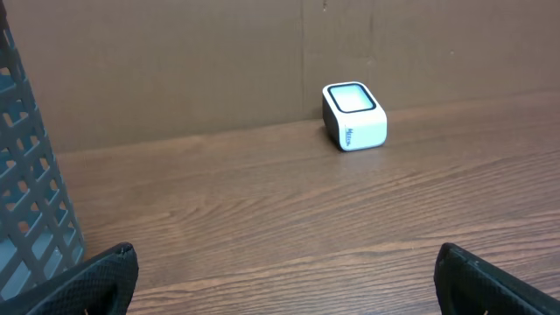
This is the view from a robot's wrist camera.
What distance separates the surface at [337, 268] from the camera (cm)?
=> ~29.4 centimetres
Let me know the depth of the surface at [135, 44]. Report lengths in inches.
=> ~20.9 inches
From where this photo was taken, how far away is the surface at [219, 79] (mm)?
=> ~582 millimetres
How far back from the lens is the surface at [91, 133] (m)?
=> ~0.593 metres
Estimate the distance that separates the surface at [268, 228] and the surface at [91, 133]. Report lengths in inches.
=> ~18.6 inches
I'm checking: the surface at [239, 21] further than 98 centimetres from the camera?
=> nope
